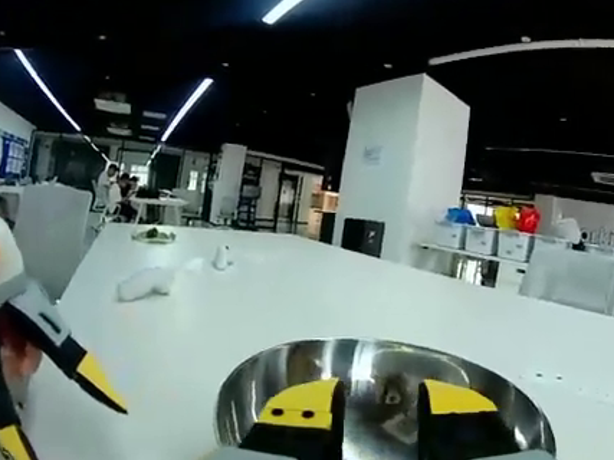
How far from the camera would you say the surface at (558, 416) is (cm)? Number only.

21.0

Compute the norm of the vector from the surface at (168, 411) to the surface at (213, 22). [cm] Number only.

350.6

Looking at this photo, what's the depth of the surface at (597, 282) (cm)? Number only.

78.7

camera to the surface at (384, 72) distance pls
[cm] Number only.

316.8

